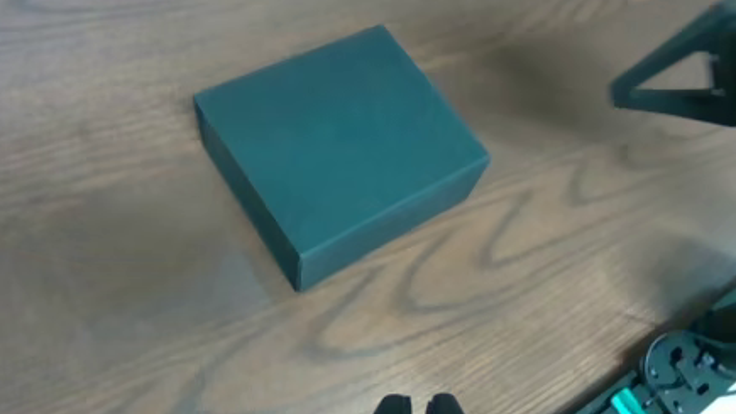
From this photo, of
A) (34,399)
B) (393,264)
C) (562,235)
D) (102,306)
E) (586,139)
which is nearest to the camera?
(34,399)

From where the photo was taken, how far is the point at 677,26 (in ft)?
2.501

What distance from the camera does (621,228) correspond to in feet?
1.937

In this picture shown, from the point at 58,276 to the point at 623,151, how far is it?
23.83 inches

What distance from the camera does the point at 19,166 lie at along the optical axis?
528mm

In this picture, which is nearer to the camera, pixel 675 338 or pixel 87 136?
pixel 675 338

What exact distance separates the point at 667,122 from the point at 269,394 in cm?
57.6

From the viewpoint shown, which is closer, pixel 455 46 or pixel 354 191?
pixel 354 191

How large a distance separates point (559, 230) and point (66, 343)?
473mm

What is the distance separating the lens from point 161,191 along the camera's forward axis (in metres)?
0.535

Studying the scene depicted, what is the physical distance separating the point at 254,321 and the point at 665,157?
517mm

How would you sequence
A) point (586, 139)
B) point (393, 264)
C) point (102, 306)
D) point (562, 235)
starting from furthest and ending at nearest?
1. point (586, 139)
2. point (562, 235)
3. point (393, 264)
4. point (102, 306)

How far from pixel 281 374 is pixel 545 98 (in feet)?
1.454

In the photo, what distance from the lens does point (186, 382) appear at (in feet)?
1.510

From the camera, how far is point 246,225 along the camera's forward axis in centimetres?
53.1

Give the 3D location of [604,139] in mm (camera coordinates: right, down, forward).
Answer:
(287, -82, 646)

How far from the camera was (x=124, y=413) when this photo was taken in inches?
17.48

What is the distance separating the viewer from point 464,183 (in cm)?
52.5

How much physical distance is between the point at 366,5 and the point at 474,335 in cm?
42.0

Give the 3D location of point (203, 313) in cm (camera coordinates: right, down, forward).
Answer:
(-14.2, 9.3, 48.8)

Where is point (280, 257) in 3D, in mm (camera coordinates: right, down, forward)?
(-76, 45, 491)

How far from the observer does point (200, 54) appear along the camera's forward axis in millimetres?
615

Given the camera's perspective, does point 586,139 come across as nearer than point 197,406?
No
